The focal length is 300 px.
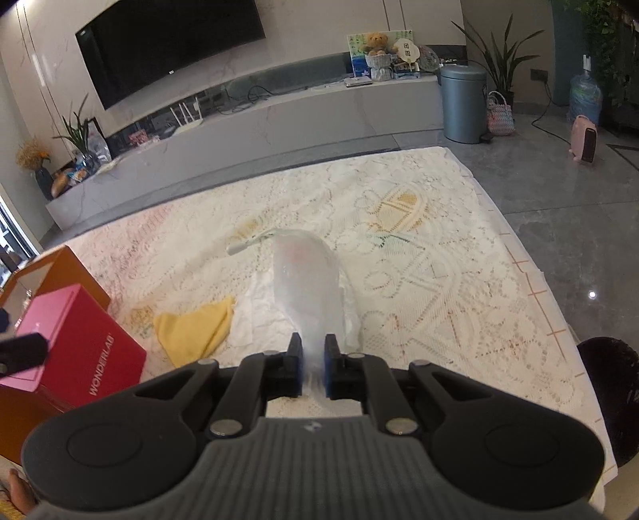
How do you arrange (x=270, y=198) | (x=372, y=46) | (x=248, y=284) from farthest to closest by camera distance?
(x=372, y=46) → (x=270, y=198) → (x=248, y=284)

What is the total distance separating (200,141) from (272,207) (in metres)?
1.459

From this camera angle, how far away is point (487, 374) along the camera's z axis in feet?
0.668

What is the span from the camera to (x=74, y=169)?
174.3 centimetres

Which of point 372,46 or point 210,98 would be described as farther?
point 210,98

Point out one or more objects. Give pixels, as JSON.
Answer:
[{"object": "lace tablecloth", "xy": [439, 288]}, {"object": "translucent white pouch", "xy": [308, 280]}]

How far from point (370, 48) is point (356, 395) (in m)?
1.810

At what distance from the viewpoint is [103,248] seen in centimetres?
51.0

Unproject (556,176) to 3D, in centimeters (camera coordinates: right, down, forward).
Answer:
(110.6, -42.4, 99.8)

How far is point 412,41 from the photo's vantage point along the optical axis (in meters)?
1.311

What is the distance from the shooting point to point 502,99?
48.93 inches

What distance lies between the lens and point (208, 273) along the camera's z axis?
1.215ft

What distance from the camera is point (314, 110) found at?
4.817ft

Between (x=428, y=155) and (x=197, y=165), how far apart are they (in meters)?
1.598

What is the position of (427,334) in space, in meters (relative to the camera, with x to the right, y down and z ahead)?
(0.098, 0.058, 0.245)

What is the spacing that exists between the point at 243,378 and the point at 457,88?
1.573 metres

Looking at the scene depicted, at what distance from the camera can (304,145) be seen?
161.6 cm

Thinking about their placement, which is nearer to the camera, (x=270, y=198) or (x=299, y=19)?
(x=270, y=198)
